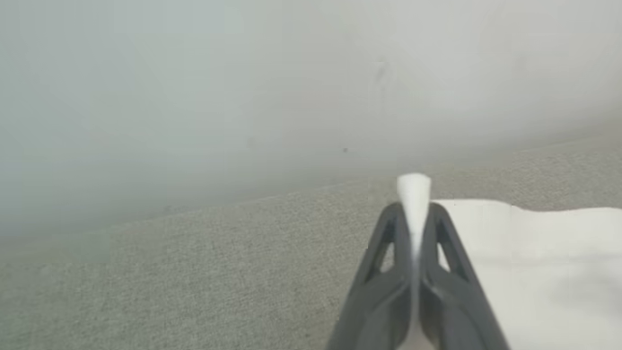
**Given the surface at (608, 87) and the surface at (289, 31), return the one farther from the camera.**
the surface at (608, 87)

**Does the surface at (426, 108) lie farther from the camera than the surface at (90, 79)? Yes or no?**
yes

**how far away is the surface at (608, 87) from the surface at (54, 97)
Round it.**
61 centimeters

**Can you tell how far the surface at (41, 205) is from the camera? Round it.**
39 centimeters

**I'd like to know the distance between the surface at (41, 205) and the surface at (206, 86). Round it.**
17 centimeters

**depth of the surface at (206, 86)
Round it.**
38 centimeters

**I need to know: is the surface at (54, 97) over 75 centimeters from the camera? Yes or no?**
no

